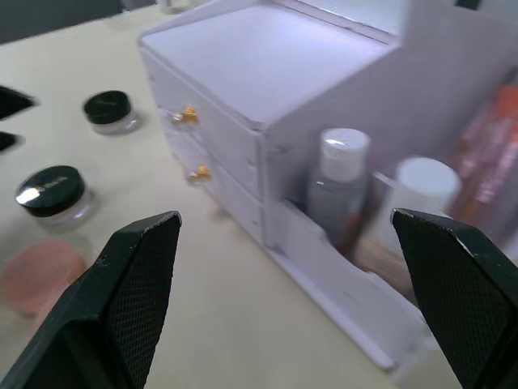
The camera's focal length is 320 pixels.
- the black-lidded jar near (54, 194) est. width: 2.4 inches
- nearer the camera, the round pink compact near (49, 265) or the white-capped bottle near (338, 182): the white-capped bottle
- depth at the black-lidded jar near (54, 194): 10.5 inches
